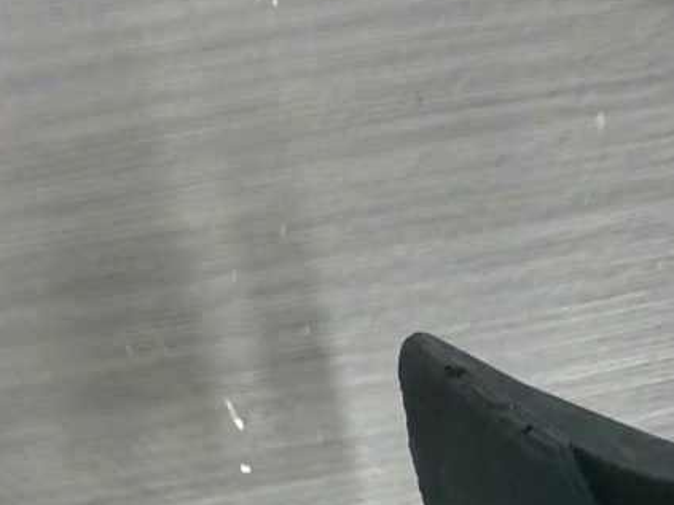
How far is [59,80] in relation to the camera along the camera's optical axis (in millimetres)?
226

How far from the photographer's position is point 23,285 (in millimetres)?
214

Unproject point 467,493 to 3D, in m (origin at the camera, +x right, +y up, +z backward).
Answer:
(0.021, -0.039, -0.118)

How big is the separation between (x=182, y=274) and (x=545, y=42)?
0.151 m

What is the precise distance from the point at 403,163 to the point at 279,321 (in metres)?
0.069

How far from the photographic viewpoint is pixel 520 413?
0.340ft

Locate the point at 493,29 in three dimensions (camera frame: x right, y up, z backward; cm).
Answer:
(5.3, 7.8, -25.6)

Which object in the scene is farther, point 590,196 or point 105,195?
point 590,196

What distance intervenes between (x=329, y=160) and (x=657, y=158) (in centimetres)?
11.2

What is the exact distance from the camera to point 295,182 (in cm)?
23.6

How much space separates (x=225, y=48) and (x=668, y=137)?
155mm

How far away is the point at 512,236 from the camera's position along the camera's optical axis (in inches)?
9.74

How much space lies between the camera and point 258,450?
8.74 inches

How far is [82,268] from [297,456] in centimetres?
9.4

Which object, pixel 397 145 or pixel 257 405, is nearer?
pixel 257 405

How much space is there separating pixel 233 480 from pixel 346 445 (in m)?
0.038

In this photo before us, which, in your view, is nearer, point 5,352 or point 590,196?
point 5,352

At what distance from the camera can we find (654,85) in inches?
10.36

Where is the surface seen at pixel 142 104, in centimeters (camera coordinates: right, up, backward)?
(-6.7, 5.1, -23.0)

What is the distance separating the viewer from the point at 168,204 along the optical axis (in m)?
0.227

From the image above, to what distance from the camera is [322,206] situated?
0.237 metres
